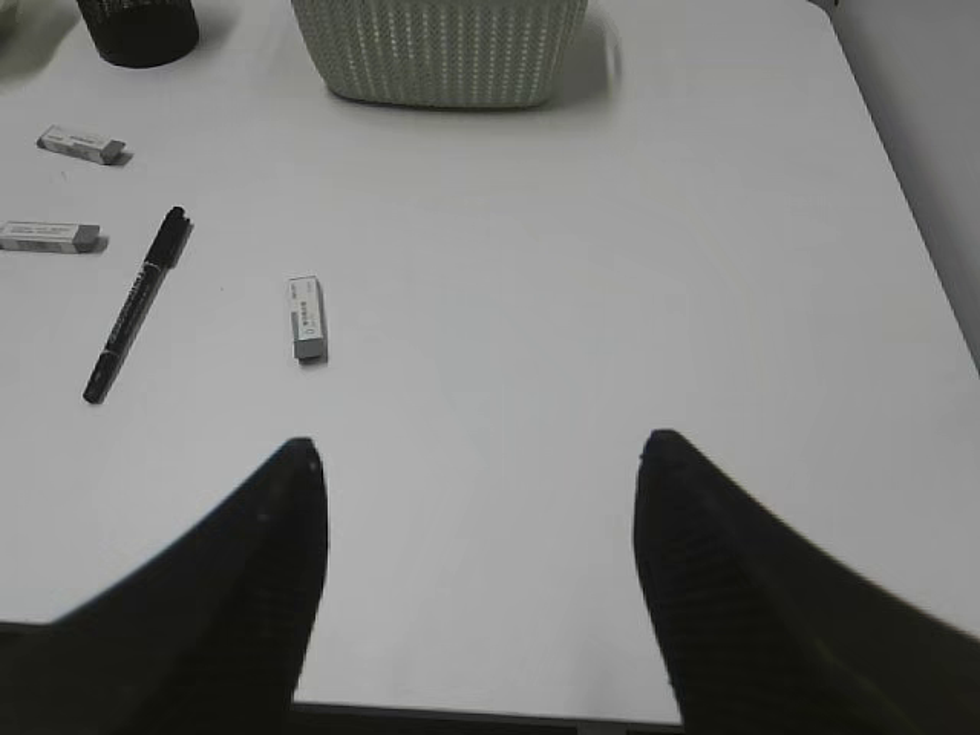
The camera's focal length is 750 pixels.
How far forward of the tool tip is the pen, along the tool axis?
(A) 11.5 inches (B) 4.0 inches (C) 6.8 inches

(A)

Which way is the basket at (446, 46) from the hand, and how far along each of the hand's axes?
(A) 0.7 inches left / 1.7 inches up / 16.9 inches forward (B) 0.7 inches left / 1.7 inches down / 16.9 inches forward

(A)

Would a move to the left bring the gripper in line with the pen?
(A) Yes (B) No

(A)

